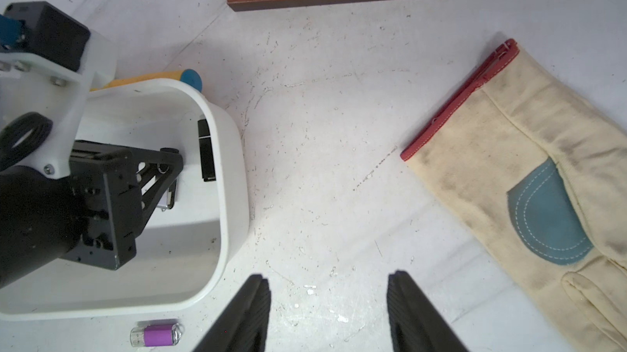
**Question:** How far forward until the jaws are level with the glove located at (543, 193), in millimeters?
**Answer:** 109 mm

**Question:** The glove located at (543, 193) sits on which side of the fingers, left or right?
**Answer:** Right

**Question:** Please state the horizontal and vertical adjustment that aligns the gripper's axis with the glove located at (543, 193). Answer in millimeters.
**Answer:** Right: 174 mm; down: 42 mm

